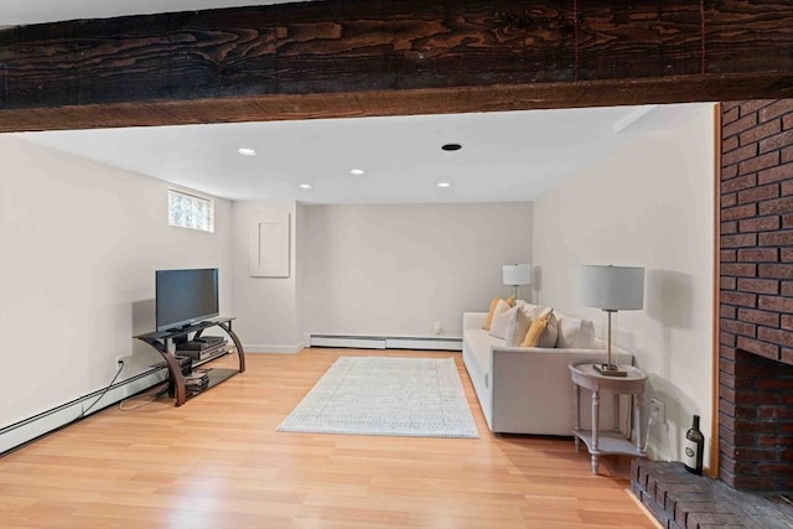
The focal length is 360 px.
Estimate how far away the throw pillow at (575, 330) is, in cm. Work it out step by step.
Endpoints: (558, 332), (594, 332)
Actual size ≈ 28.9 cm
Apparent size = 594 − 558 = 36 px
Depth = focal length × actual size / apparent size = 360 × 28.9 / 36 = 289.0 cm
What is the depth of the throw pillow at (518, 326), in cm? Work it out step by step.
Endpoints: (519, 306), (512, 346)
Actual size ≈ 34.0 cm
Apparent size = √((519 − 512)² + (346 − 306)²) = 41 px
Depth = focal length × actual size / apparent size = 360 × 34.0 / 41 = 298.5 cm
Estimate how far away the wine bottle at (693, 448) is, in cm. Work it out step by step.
Endpoints: (695, 414), (692, 473)
Actual size ≈ 31.9 cm
Apparent size = √((695 − 692)² + (473 − 414)²) = 59 px
Depth = focal length × actual size / apparent size = 360 × 31.9 / 59 = 194.6 cm
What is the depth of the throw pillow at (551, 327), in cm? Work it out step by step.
Endpoints: (553, 311), (537, 347)
Actual size ≈ 31.5 cm
Apparent size = √((553 − 537)² + (347 − 311)²) = 39 px
Depth = focal length × actual size / apparent size = 360 × 31.5 / 39 = 290.8 cm
